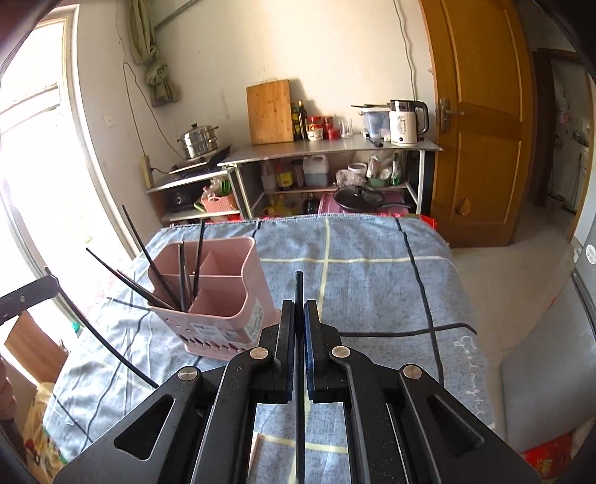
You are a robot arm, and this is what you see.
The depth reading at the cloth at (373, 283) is 35.5 centimeters.
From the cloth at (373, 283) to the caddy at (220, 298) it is 23.5 centimeters.
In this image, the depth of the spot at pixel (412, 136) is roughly 91.5 centimeters.
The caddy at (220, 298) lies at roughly 26.7 centimeters from the camera.
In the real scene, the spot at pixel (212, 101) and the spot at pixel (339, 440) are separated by 188.0 centimeters, point to point.
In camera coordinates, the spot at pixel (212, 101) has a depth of 135.3 centimeters.
